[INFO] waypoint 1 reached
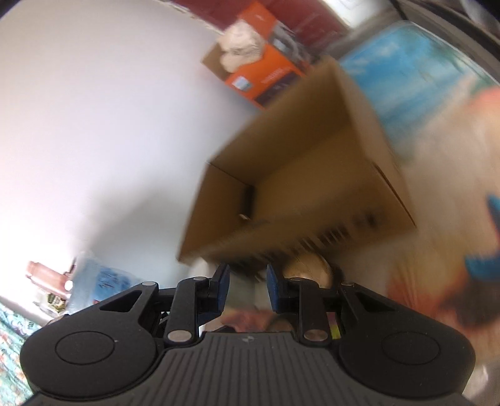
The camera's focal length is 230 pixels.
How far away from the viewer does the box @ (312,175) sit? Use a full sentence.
The distance from the camera to the box @ (312,175) is 34.8 cm.
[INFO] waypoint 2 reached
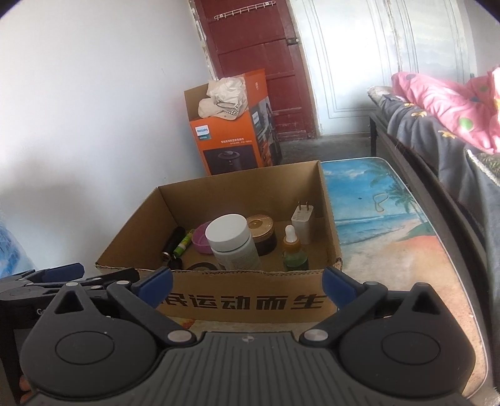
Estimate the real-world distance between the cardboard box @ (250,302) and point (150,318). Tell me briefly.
Straight-line distance, the cardboard box @ (250,302) to point (150,318): 18.2 cm.
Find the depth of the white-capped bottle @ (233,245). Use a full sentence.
The estimated depth of the white-capped bottle @ (233,245) from the camera is 25.1 cm.
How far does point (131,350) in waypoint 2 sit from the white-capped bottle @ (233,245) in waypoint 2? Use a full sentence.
The straight-line distance between the white-capped bottle @ (233,245) in waypoint 2 and point (131,350) in waypoint 2 is 20.6 cm.
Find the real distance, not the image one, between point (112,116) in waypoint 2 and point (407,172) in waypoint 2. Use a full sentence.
Taking depth into account, point (112,116) in waypoint 2 and point (407,172) in waypoint 2 are 127.4 cm apart.
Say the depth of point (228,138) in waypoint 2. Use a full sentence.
Point (228,138) in waypoint 2 has a depth from the camera of 134.1 cm.
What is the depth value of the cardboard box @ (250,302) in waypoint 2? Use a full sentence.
The image puts the cardboard box @ (250,302) in waypoint 2 at a depth of 23.0 cm.
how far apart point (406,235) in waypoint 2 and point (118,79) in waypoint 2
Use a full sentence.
Taking depth into account, point (406,235) in waypoint 2 and point (118,79) in waypoint 2 are 127.2 cm apart.
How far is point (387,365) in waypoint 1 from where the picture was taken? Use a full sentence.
The depth of point (387,365) in waypoint 1 is 4.2 cm.
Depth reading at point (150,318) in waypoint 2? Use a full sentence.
The camera depth at point (150,318) in waypoint 2 is 6.1 cm.
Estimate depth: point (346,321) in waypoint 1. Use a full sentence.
Measured from the camera, point (346,321) in waypoint 1 is 6.6 cm away.
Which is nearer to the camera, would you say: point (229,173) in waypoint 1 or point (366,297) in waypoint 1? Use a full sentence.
Between point (229,173) in waypoint 1 and point (366,297) in waypoint 1, the one that comes first in depth is point (366,297) in waypoint 1.
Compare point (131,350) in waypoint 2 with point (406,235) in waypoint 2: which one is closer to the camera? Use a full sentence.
When point (131,350) in waypoint 2 and point (406,235) in waypoint 2 are compared by distance to the camera, the closer is point (131,350) in waypoint 2.
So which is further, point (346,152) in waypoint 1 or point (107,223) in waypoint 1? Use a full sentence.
Of point (346,152) in waypoint 1 and point (107,223) in waypoint 1, the one with the larger depth is point (107,223) in waypoint 1.
